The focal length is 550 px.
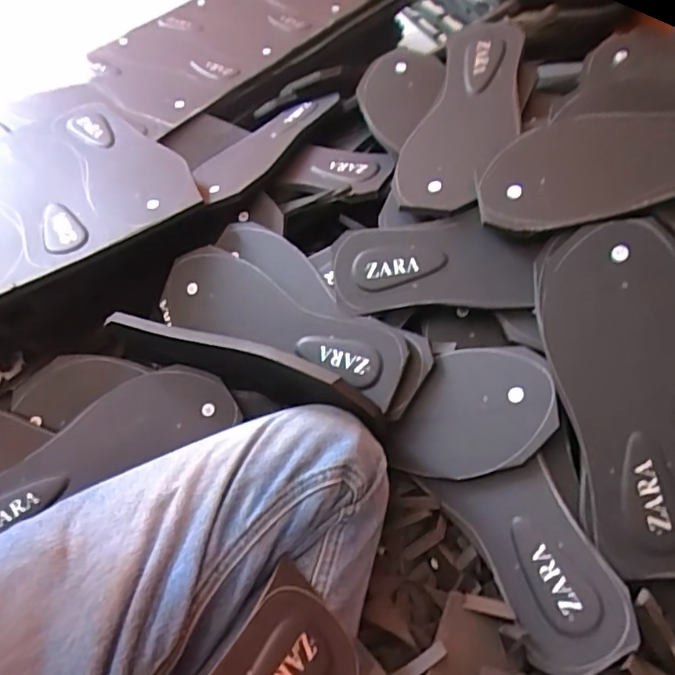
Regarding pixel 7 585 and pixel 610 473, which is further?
pixel 610 473

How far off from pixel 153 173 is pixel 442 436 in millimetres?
385

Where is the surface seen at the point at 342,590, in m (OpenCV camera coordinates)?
(0.003, 0.169, 0.367)

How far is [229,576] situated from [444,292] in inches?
10.50

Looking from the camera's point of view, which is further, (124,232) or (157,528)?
(124,232)

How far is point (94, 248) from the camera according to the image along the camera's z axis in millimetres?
488

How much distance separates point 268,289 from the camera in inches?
19.80

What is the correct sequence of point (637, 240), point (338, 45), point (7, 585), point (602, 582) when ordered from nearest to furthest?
point (7, 585), point (602, 582), point (637, 240), point (338, 45)

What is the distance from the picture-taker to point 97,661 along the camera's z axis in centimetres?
30.8

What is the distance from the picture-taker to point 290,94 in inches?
26.27

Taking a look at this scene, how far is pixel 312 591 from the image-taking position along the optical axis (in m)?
0.35

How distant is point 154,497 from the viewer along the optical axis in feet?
1.20

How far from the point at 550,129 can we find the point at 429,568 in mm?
369

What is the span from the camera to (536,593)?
1.248 ft

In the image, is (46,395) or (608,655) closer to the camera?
(608,655)

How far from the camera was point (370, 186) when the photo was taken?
0.54 m

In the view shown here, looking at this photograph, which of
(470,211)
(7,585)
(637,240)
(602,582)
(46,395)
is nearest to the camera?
(7,585)

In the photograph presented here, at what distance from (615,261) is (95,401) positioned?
44.6cm

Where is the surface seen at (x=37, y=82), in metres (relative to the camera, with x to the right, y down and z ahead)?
(-0.453, -0.385, 0.830)

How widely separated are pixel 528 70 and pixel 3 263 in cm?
51.3

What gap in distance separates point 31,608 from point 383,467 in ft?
0.78

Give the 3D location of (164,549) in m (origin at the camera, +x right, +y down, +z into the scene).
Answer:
(-0.108, 0.132, 0.342)

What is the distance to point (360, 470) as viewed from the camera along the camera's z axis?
37.8 centimetres
